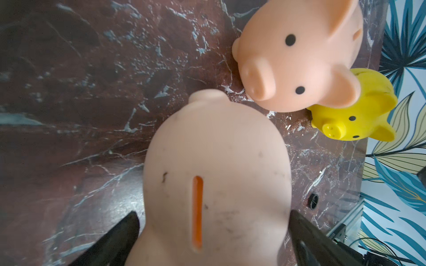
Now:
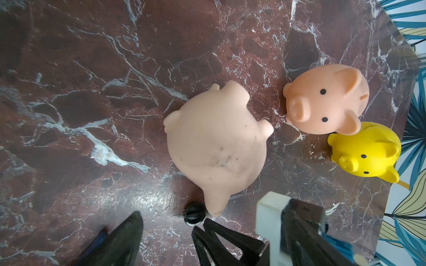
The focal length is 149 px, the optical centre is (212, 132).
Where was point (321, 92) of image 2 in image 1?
[288, 42]
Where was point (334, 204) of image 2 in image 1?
[320, 171]
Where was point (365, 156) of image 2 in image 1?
[354, 118]
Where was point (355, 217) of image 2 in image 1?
[341, 173]
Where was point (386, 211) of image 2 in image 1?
[367, 152]
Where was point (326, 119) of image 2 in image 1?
[302, 89]
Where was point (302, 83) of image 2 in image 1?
[254, 33]
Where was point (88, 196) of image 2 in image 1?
out of view
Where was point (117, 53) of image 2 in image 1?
out of view
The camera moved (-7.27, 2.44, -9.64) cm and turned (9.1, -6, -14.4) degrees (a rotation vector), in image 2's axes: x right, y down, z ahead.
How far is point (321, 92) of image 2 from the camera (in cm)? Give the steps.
In image 1: (288, 42)
Lens distortion: small, but non-square pixels can throw off triangulation
Estimated depth ≈ 20.7 cm
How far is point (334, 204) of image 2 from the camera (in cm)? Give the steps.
In image 1: (320, 171)
Lens distortion: small, but non-square pixels can throw off triangulation
Estimated depth ≈ 40.1 cm
